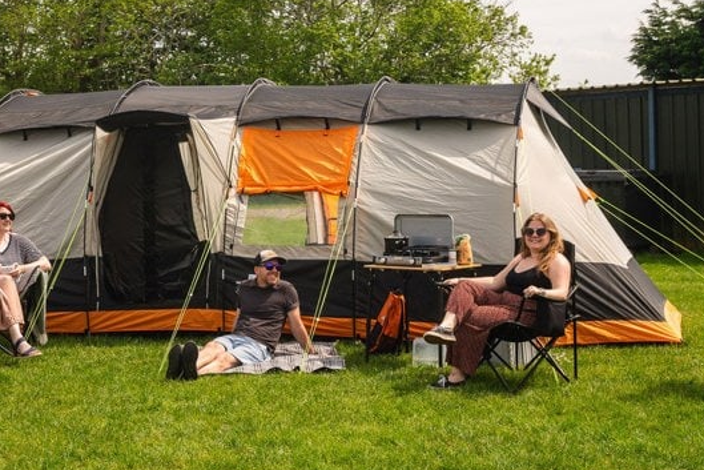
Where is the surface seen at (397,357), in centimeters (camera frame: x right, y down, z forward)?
(29, 80, 713)

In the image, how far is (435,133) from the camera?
780cm

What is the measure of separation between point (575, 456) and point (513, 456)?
277 mm

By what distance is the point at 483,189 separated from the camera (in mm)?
7560

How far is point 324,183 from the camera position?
7.77m

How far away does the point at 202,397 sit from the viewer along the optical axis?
19.8 ft

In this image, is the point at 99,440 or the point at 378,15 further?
the point at 378,15

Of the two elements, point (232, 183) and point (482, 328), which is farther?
point (232, 183)

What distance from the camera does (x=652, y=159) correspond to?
1290 centimetres

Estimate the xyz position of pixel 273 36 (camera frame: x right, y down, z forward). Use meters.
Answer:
(-1.38, -3.50, 18.76)

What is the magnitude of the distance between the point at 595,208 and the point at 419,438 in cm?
329

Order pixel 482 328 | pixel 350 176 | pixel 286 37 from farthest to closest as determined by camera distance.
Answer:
1. pixel 286 37
2. pixel 350 176
3. pixel 482 328

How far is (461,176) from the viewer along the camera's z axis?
764cm

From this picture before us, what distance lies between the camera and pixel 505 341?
657 centimetres

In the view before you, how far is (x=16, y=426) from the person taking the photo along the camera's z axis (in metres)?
5.46

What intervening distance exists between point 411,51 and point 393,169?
11248 mm

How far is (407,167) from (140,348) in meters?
2.30

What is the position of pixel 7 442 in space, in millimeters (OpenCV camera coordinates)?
(-1667, 1004, 5174)

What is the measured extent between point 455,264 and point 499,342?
662mm

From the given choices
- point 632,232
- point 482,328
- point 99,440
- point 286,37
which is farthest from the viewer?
point 286,37

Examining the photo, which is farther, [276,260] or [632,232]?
[632,232]

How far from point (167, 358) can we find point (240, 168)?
1784 millimetres

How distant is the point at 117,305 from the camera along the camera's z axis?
8.10 meters
